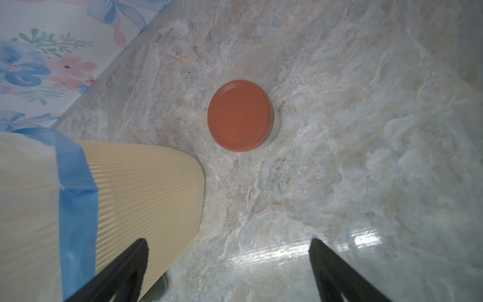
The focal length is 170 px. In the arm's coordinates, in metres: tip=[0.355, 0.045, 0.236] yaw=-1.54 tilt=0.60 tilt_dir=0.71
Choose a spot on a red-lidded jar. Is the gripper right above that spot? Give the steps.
Red-lidded jar: pixel (240, 115)
Where the gripper would land: (281, 181)
Offset right in the image: about -0.036 m
Offset up in the image: about 0.090 m
Image right, in the arm's axes = (cos(yaw), sin(yaw)) = (cos(-1.54), sin(-1.54)) = (0.031, -1.000)
Image up, in the arm's axes = (-sin(yaw), cos(yaw)) = (1.000, 0.031)
Move = offset right * image right + offset up * image up = -0.036 * (0.031, -1.000) + 0.090 * (1.000, 0.031) = (0.089, 0.039) m
Target = tip + move = (0.355, 0.045) + (0.089, 0.039) = (0.444, 0.084) m
Length of the move = sqrt(0.089^2 + 0.039^2) = 0.097 m
Lined up (within 0.02 m)? 0.097 >= 0.02, so no
